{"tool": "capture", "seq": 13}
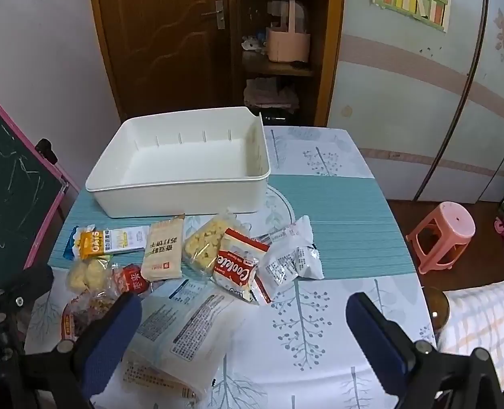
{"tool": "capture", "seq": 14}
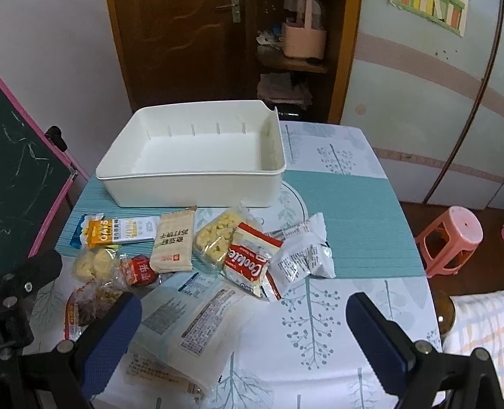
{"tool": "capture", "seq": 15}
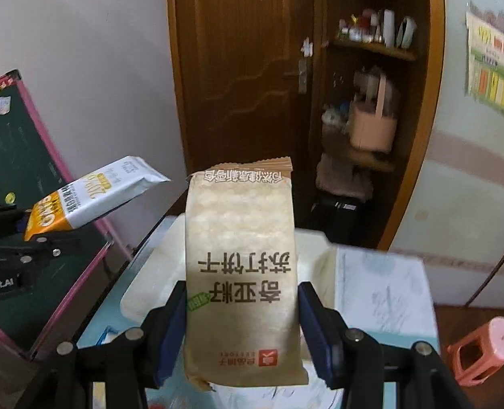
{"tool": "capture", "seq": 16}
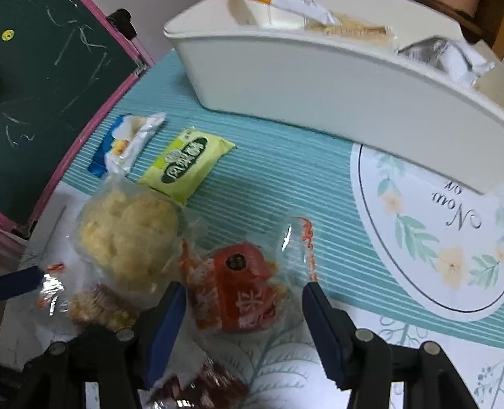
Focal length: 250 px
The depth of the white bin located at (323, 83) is 14.1 cm.
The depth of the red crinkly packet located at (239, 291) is 10.7 cm.
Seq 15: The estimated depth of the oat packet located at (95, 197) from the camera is 14.3 cm.
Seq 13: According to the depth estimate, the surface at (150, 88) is 145.5 cm from the camera.
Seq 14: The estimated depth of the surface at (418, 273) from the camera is 32.9 cm.
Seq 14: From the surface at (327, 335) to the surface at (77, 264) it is 38.1 cm.
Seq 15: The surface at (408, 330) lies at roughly 34.6 cm from the camera.
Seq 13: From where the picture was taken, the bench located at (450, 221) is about 87.5 cm away.
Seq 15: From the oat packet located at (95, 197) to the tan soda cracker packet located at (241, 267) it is 11.3 cm.
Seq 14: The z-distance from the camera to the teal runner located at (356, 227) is 39.1 cm.
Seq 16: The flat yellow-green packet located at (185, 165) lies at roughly 16.3 cm from the camera.
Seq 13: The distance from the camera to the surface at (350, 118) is 98.6 cm.
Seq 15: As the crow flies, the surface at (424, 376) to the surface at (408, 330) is 42.1 cm.
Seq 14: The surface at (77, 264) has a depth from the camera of 30.5 cm.
